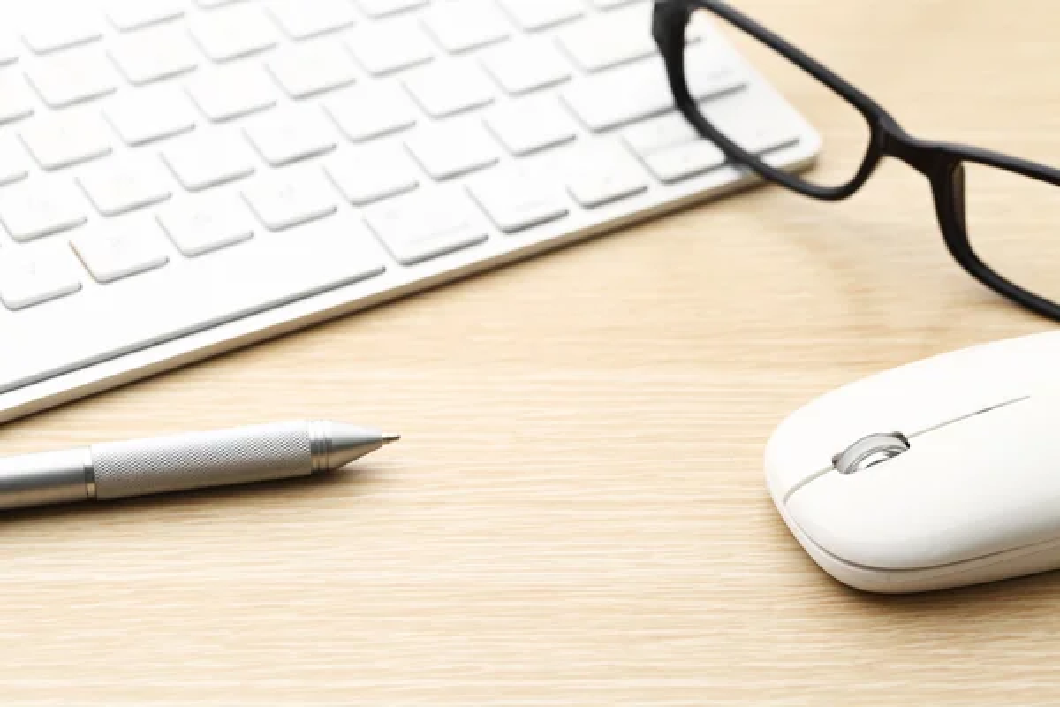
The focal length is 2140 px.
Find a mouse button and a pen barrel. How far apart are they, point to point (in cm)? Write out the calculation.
Mouse button: at (866, 419), depth ≈ 39.7 cm
Pen barrel: at (204, 460), depth ≈ 40.0 cm
Gap across the image ≈ 12.3 cm
Depth gap = 40.0 - 39.7 = 0.3 cm
Distance = √(gap across the image² + depth gap²) = √(12.3² + 0.3²) = 12.3 cm
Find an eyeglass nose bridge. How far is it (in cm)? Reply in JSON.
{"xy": [908, 147], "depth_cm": 46.3}
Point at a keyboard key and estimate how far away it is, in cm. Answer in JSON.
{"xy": [643, 91], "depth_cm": 50.8}
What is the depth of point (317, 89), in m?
0.50
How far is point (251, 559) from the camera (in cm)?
39.7
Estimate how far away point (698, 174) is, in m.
0.49
